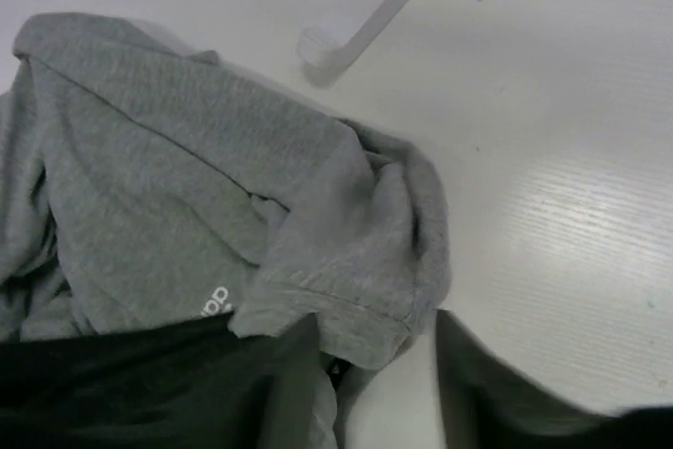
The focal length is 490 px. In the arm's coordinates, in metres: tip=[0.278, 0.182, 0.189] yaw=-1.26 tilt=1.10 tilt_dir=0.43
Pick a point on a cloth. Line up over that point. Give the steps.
Cloth: pixel (170, 192)
Going straight down, the gripper lands at: (408, 331)
Error right in the image ~ -0.169 m
Error up in the image ~ 0.096 m
Image right, in the arm's axes = (cos(yaw), sin(yaw)) = (cos(-1.26), sin(-1.26)) = (0.306, -0.952)
Image up, in the arm's axes = (-sin(yaw), cos(yaw)) = (0.952, 0.306)
Move = error right * image right + error up * image up = -0.169 * (0.306, -0.952) + 0.096 * (0.952, 0.306) = (0.040, 0.190) m
Goal = tip + move = (0.278, 0.182) + (0.040, 0.190) = (0.318, 0.372) m
Distance to move = sqrt(0.040**2 + 0.190**2) = 0.194 m
Lined up before the move (within 0.02 m)? 0.194 >= 0.02, so no
